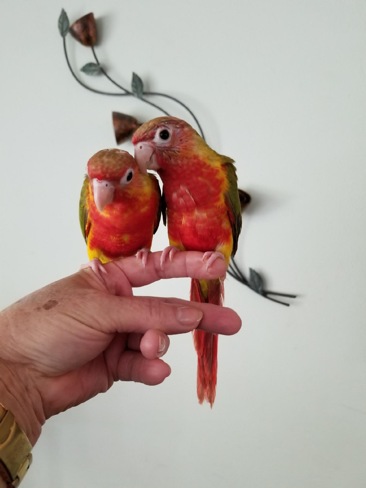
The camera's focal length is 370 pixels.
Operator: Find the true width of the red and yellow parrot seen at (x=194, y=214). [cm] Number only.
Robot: 5.3
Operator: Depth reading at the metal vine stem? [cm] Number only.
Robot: 41.6
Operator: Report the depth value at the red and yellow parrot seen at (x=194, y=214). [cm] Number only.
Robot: 25.9
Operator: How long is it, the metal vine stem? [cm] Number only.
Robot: 39.5
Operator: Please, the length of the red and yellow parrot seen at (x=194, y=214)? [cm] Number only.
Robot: 20.6
